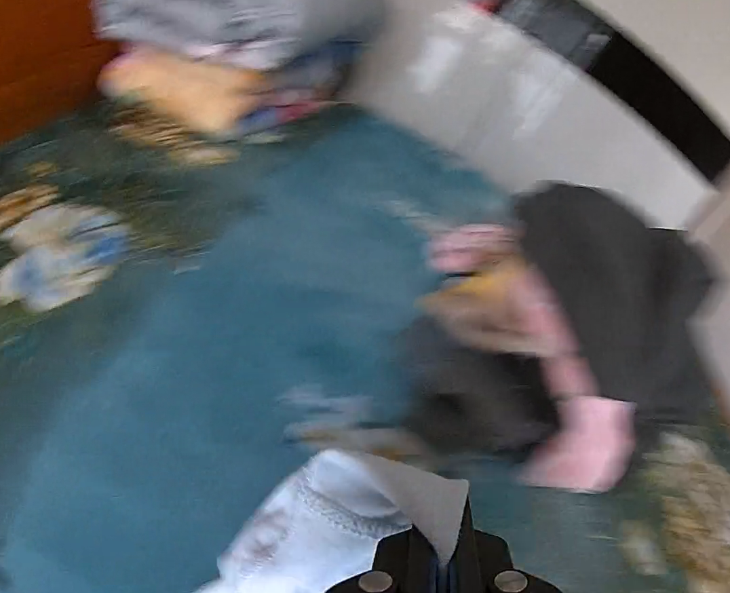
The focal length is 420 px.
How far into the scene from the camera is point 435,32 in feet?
4.512

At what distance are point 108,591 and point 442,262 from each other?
0.639 metres

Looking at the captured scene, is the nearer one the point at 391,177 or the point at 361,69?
the point at 391,177

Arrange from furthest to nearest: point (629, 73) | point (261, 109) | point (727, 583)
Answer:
point (629, 73) → point (261, 109) → point (727, 583)

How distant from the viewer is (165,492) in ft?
0.891

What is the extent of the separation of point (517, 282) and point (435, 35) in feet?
4.424

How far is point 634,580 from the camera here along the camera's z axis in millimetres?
326

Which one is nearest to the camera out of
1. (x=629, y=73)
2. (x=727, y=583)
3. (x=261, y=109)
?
(x=727, y=583)

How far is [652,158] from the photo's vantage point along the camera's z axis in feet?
4.850

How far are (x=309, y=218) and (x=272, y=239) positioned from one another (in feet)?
0.335

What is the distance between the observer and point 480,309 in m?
0.463

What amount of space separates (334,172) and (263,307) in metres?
0.480

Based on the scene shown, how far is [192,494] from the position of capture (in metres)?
0.279

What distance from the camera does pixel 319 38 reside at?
2.379 ft

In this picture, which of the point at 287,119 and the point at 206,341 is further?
the point at 287,119

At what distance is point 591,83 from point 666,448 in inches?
58.08

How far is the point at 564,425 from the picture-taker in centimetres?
41.6

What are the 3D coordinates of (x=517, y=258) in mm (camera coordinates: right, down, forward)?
(200, -55, 531)

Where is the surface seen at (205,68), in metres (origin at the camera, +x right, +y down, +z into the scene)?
(-0.344, -0.487, 0.731)

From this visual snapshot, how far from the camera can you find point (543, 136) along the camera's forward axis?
1.544 m

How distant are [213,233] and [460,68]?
1.322m

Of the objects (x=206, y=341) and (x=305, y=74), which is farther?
(x=305, y=74)

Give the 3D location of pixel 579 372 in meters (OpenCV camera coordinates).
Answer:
(0.242, 0.079, 0.421)
